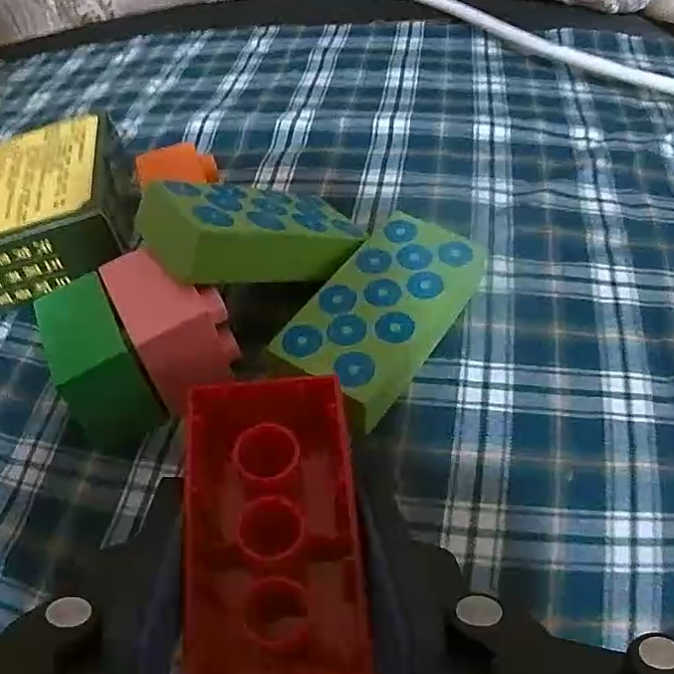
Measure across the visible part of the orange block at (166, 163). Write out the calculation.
Actual size ≈ 2.5 cm
Edge pixels: (135, 165), (215, 162)
Size in pixels = √((215 - 135)² + (165 - 162)²) = 80 px
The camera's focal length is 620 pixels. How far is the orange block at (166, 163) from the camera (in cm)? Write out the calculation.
Distance from the camera = focal length · actual size / size in pixels = 620 · 2.5 / 80 = 19.4 cm
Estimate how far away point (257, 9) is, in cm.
32.0
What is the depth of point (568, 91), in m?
0.23
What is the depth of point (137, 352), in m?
0.14
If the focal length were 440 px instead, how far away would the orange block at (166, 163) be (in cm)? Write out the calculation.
Distance from the camera = focal length · actual size / size in pixels = 440 · 2.5 / 80 = 13.8 cm
